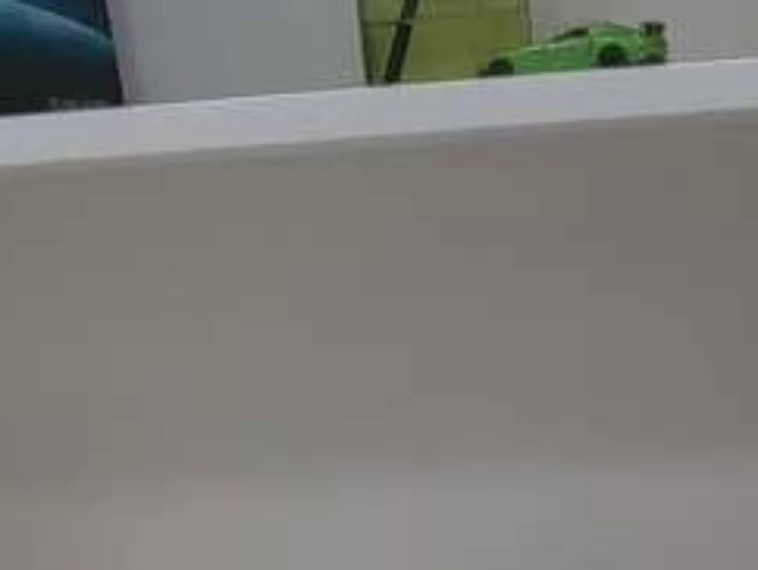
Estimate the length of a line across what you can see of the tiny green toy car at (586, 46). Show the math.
Physical size ≈ 6.8 cm
Edges: (504, 53), (666, 41)
Size in pixels = √((666 − 504)² + (53 − 41)²) = 162 px
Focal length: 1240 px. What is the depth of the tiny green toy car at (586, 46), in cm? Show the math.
Depth = focal length × physical size / size in pixels = 1240 × 6.8 / 162 = 52.0 cm
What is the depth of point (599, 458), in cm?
72.7
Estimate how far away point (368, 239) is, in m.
0.705
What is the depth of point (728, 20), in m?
0.673
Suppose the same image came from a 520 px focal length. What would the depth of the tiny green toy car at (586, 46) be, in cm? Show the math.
Depth = focal length × physical size / size in pixels = 520 × 6.8 / 162 = 21.8 cm
